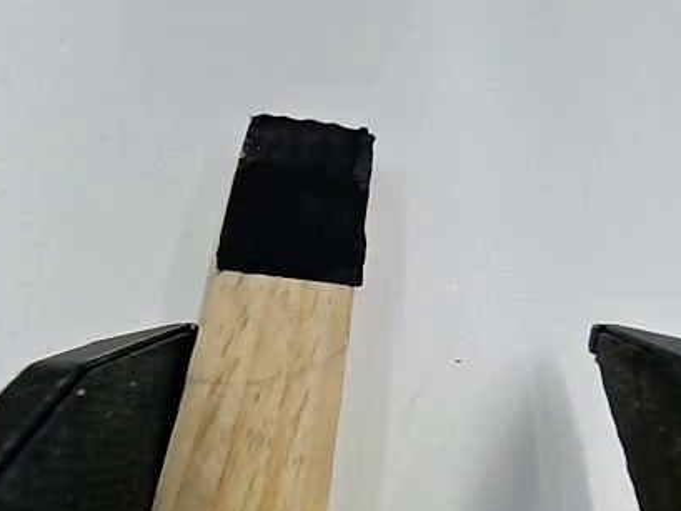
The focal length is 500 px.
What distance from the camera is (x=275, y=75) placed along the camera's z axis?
14.5 centimetres

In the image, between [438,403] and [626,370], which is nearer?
[626,370]

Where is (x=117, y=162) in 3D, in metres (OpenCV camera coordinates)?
(-0.052, -0.022, 0.131)

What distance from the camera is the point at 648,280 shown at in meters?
0.119

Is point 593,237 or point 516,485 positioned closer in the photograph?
point 516,485

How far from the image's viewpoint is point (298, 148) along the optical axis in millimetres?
111

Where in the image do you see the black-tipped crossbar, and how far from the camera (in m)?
(265, 426), 0.084 m

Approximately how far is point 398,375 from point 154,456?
0.161 feet

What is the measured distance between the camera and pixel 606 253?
12.2 centimetres

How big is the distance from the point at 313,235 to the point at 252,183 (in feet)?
0.056

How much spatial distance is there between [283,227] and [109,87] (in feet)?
0.233

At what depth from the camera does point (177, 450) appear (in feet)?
0.274

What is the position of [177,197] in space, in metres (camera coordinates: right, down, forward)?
(-0.038, -0.013, 0.127)

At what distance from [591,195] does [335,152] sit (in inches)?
2.77

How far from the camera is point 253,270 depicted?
0.321ft

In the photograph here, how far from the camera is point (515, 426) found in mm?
102

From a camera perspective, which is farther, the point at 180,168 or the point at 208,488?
the point at 180,168

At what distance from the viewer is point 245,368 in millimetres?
89
